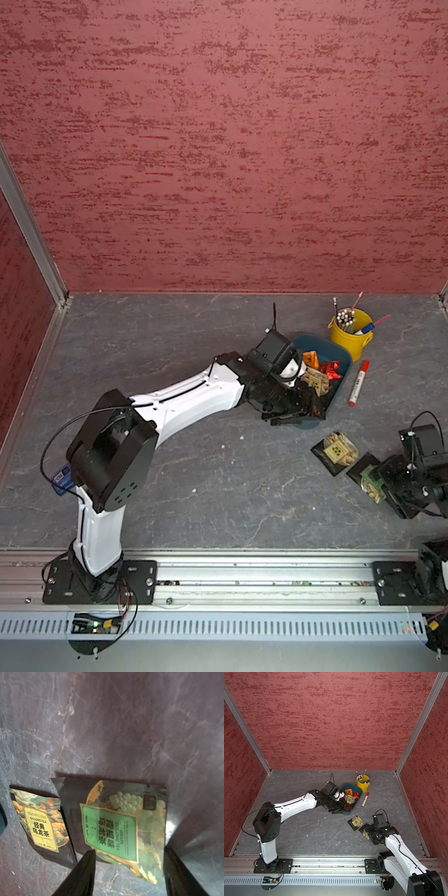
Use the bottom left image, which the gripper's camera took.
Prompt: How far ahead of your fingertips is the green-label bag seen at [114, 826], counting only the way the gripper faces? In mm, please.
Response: 13

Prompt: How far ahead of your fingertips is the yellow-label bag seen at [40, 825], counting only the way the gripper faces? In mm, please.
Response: 45

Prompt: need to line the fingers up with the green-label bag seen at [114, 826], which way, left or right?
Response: left

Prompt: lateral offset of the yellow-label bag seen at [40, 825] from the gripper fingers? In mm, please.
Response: left by 94

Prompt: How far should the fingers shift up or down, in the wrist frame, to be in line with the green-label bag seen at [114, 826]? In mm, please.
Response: up by 15

